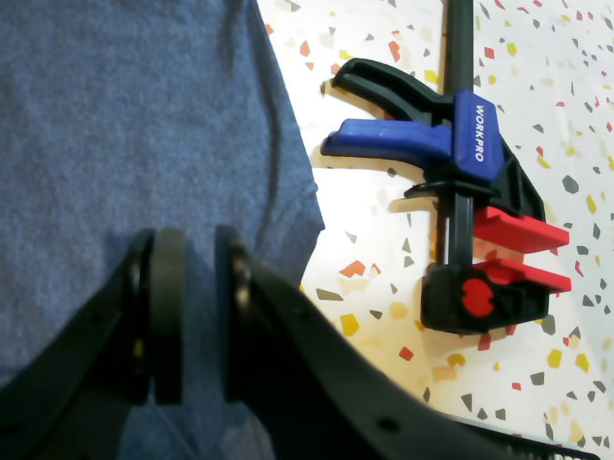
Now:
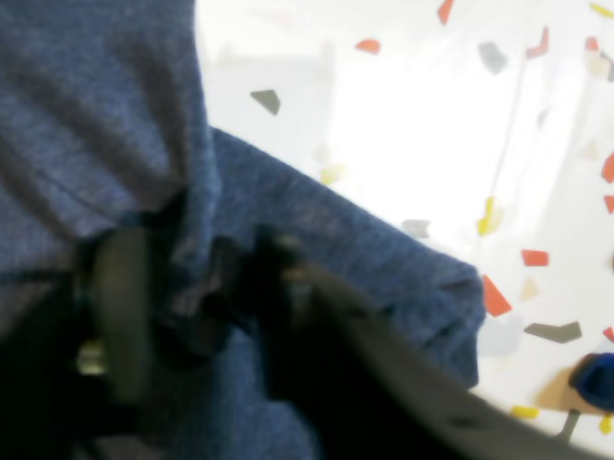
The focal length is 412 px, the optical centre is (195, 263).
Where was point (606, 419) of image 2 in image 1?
[350, 170]
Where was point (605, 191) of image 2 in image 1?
[306, 58]
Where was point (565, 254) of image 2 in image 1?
[298, 88]
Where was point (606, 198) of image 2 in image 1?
[308, 61]
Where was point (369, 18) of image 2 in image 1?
out of view
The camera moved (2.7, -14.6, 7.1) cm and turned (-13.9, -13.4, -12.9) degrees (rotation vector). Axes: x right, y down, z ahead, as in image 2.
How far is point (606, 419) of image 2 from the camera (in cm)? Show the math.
Same point in image 1: (350, 170)
Lens distortion: too large to triangulate
Depth ≈ 14.7 cm
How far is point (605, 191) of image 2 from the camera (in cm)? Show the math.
Same point in image 1: (306, 58)
Lens distortion: too large to triangulate
Depth ≈ 14.0 cm
